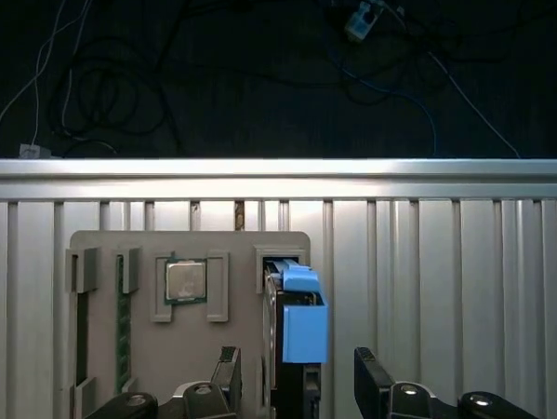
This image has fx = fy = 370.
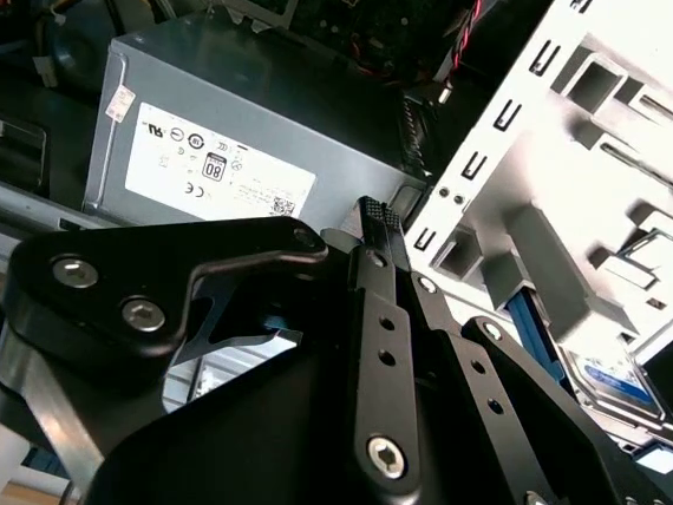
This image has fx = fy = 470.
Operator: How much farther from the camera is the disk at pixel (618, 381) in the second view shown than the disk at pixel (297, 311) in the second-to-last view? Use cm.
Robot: 15.2
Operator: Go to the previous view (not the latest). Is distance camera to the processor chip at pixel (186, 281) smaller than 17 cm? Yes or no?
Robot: No
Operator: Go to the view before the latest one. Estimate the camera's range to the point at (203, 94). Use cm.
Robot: 117.4
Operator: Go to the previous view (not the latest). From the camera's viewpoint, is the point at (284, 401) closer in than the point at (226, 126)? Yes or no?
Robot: Yes
